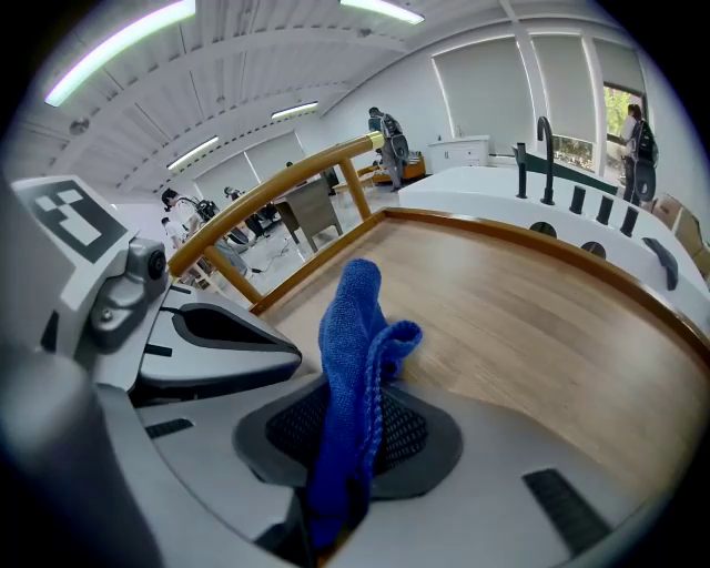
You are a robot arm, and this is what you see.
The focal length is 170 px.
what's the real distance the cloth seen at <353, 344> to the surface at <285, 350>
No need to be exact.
~55 mm
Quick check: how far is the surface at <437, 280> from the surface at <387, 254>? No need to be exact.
~75 mm
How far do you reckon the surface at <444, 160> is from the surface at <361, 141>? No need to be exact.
~3365 mm
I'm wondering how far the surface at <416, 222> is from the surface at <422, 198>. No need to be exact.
~632 mm
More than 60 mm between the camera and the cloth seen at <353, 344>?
yes
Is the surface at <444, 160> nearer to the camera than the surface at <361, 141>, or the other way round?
the surface at <361, 141>
